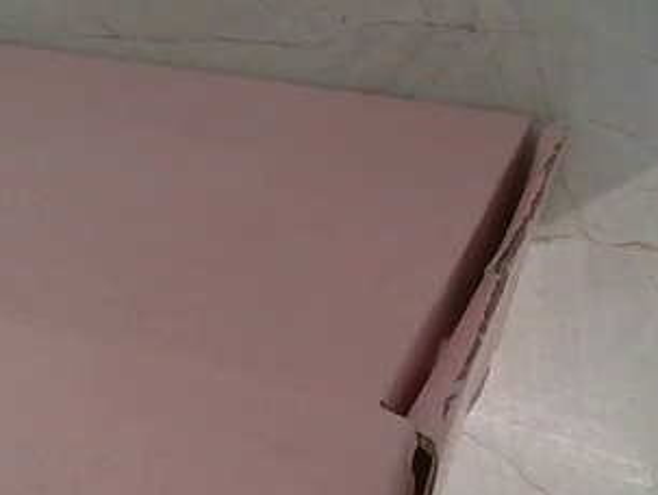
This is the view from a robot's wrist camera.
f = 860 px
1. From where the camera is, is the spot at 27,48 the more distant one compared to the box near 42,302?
yes
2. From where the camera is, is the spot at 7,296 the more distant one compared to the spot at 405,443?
yes
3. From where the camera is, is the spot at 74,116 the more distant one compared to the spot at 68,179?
yes
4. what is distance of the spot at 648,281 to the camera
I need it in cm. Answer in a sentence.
It's roughly 21.0 centimetres from the lens.
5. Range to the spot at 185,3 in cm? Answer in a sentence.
I'd estimate 22.9 centimetres.
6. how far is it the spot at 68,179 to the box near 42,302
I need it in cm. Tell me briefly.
Around 4.4 centimetres.
